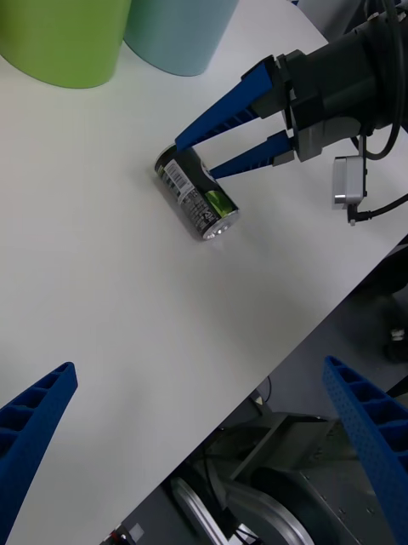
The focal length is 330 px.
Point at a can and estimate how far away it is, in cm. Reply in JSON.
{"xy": [206, 205], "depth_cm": 36.4}
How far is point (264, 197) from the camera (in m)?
0.474
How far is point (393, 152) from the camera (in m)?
0.714
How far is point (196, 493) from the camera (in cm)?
73.1
